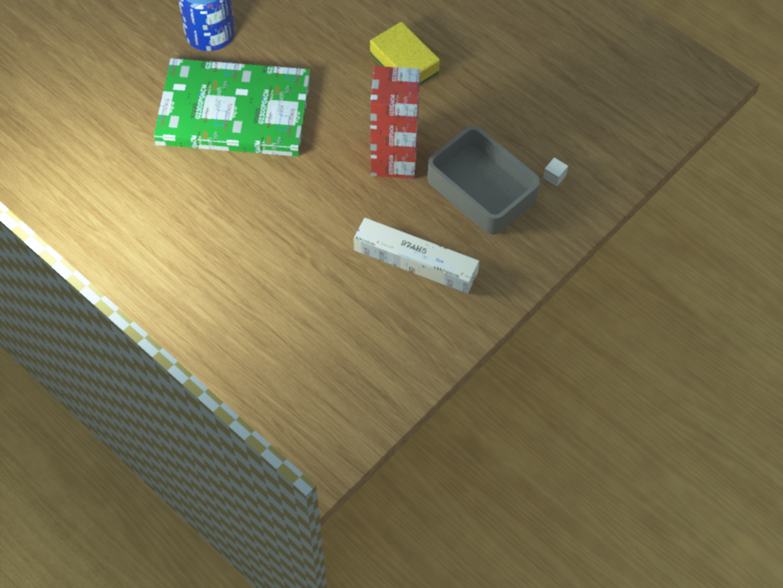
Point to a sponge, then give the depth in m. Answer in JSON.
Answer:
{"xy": [404, 51], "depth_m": 2.396}

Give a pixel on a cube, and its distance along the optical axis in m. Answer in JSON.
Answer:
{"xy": [555, 171], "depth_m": 2.285}

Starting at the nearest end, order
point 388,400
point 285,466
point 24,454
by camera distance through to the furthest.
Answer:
point 285,466 → point 388,400 → point 24,454

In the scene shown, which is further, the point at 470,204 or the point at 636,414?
the point at 636,414

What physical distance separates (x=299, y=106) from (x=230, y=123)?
12.0 centimetres

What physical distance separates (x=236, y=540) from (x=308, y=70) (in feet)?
2.703

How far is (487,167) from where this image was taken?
2.318 metres

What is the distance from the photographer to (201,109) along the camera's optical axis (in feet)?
7.697

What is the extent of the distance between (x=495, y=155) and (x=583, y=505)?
76.3cm

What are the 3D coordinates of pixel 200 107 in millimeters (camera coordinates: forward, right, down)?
(2348, -323, -315)

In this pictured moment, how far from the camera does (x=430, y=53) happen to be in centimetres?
239.4

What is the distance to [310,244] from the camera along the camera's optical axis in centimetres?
224.4

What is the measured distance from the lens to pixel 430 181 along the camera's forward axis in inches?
90.44

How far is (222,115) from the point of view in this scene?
7.678 feet

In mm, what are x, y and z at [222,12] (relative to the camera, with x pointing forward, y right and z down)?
(2364, -289, -479)

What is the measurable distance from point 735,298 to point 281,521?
126.7 cm

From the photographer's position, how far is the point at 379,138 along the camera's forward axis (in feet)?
7.277

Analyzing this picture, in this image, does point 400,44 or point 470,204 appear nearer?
point 470,204

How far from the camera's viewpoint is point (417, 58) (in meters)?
2.388
